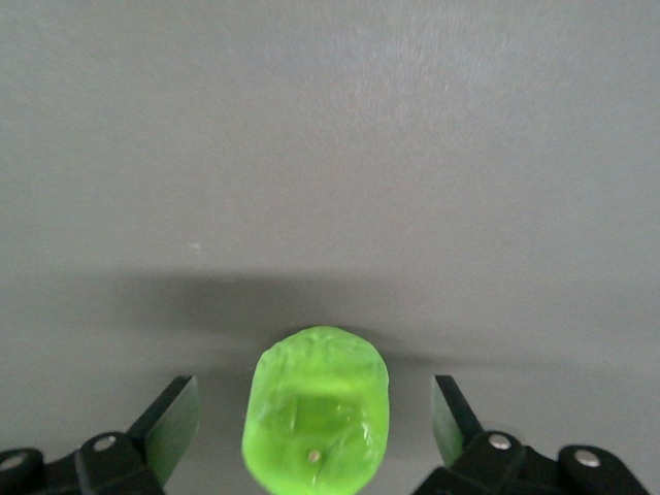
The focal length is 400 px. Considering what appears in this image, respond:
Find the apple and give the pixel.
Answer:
(317, 414)

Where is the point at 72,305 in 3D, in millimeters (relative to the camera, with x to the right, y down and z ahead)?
(-138, 30, 210)

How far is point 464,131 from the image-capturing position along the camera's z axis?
7.69 inches

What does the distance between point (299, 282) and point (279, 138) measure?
0.073m

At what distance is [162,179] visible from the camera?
0.653ft

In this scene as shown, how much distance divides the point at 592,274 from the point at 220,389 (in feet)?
0.682

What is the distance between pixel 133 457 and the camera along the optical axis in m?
0.099

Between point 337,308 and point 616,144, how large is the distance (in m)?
0.162

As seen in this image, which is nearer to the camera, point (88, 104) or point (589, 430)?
point (88, 104)

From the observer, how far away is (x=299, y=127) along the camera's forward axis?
195 millimetres

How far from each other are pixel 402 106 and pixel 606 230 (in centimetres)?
12.3

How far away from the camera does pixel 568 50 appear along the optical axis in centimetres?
18.9

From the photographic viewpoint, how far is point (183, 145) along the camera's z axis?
0.196 meters

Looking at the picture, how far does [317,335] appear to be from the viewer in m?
0.180

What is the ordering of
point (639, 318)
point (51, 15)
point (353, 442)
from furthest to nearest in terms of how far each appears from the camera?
1. point (639, 318)
2. point (51, 15)
3. point (353, 442)

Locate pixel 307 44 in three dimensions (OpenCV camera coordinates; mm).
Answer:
(-12, -97, 189)

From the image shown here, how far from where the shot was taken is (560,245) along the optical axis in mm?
205

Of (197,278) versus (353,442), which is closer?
(353,442)
